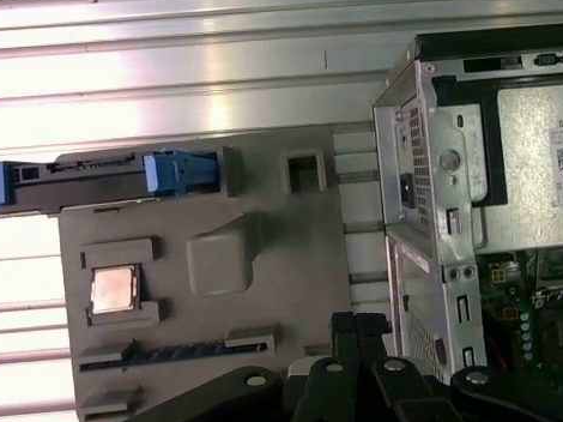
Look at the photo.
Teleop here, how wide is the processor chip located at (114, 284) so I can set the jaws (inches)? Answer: 1.4 inches
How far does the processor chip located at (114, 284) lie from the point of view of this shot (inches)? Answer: 14.0 inches
